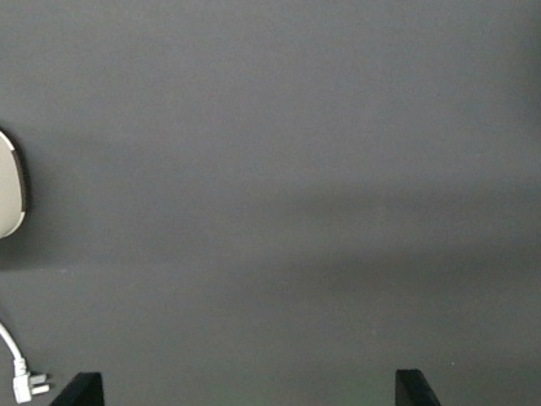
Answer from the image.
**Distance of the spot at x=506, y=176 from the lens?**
Maybe 57.4 cm.

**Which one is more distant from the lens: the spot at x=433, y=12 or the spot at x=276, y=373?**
I'd go with the spot at x=276, y=373.

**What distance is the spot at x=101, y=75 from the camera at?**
About 54.1 cm from the camera.

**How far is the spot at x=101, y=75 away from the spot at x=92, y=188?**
They're about 12.6 cm apart.

